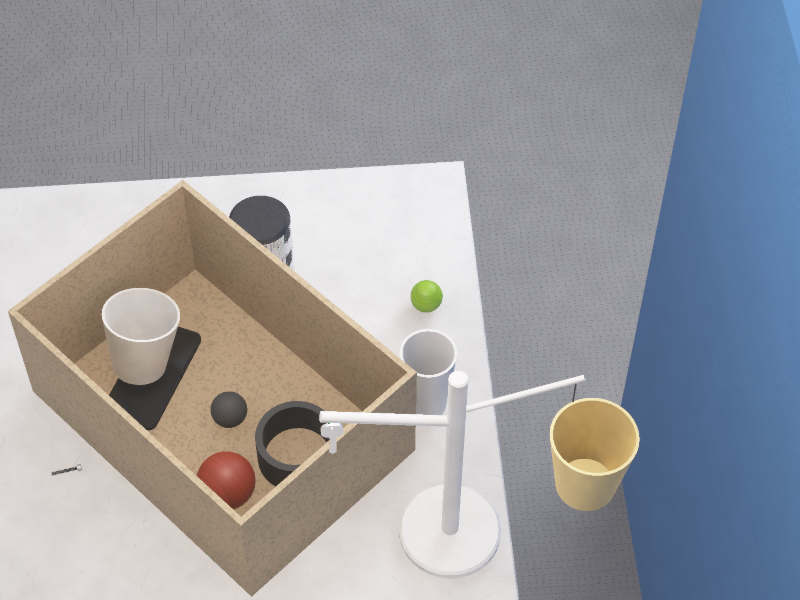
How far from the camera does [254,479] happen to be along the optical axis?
6.606 feet

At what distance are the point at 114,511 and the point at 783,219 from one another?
2.665 ft

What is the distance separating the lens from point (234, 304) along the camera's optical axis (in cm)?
219.6

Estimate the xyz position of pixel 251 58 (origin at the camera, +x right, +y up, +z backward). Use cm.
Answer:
(-28.6, 46.5, -345.4)

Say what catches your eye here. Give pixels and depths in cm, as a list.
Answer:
- cup [140, 333]: 213.4 cm

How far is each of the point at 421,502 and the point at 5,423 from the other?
500mm

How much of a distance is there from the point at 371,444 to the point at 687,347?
1.844ft

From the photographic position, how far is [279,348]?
216.0 cm

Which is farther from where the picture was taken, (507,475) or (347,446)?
(507,475)

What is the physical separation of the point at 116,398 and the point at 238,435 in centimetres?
15.2

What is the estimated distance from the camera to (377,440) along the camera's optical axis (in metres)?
1.978

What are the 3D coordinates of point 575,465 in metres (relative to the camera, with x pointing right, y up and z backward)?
(0.184, -0.173, -1.878)

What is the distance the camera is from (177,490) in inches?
76.05

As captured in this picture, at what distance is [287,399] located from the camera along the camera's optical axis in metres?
2.119

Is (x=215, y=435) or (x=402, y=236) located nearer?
(x=215, y=435)

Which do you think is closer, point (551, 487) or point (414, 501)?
point (414, 501)

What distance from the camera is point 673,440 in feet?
8.135

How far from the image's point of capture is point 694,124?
2219 mm
